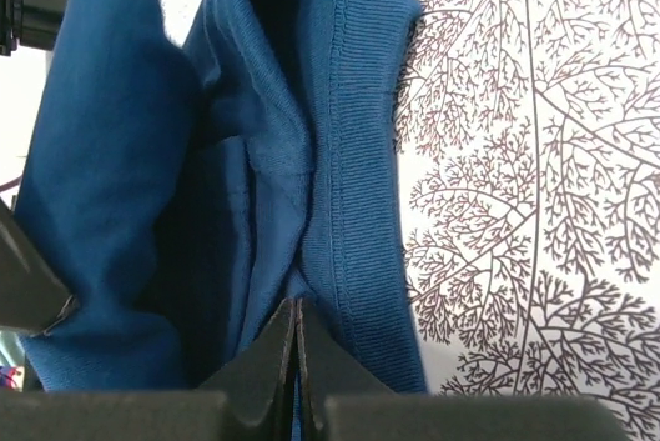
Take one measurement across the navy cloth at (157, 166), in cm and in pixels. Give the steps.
Actual size ≈ 9.1 cm
Edge pixels: (26, 166), (393, 166)
Apparent size = 393 - 26 = 367 px
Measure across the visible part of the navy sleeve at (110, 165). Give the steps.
Actual size ≈ 4.3 cm
Edge pixels: (27, 162), (178, 169)
Apparent size = sqrt((178 - 27)^2 + (169 - 162)^2) = 151 px
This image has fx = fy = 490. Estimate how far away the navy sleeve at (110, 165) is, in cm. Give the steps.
Depth = focal length * actual size / apparent size = 490 * 4.3 / 151 = 14.0 cm
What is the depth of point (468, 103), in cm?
10.4
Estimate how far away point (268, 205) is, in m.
0.16
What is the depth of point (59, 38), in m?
0.13
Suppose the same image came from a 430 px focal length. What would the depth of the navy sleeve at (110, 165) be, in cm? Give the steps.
Depth = focal length * actual size / apparent size = 430 * 4.3 / 151 = 12.2 cm
